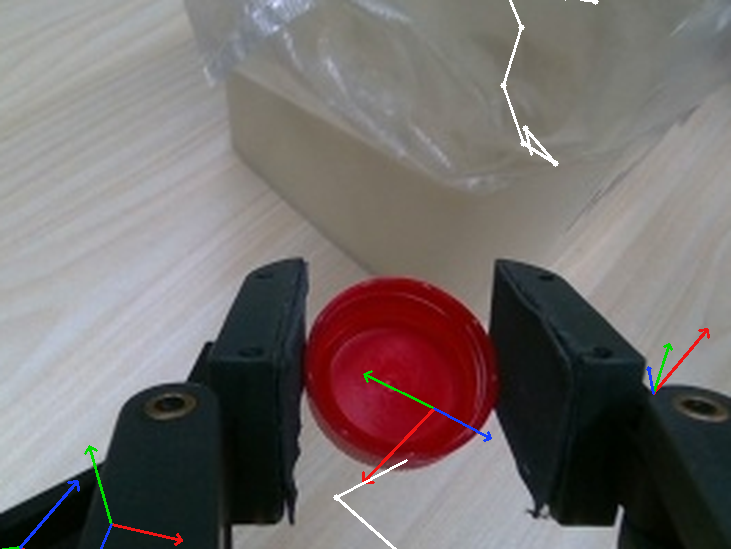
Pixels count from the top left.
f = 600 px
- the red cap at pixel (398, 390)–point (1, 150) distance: 22.1 centimeters
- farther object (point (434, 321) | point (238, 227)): point (238, 227)
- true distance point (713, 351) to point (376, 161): 15.3 centimeters
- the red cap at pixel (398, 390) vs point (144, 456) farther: the red cap at pixel (398, 390)
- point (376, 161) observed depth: 17.6 centimeters
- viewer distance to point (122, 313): 20.3 centimeters
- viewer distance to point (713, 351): 23.0 centimeters
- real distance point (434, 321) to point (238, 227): 15.3 centimeters
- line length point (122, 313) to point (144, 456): 15.3 centimeters
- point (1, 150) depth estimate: 23.5 centimeters
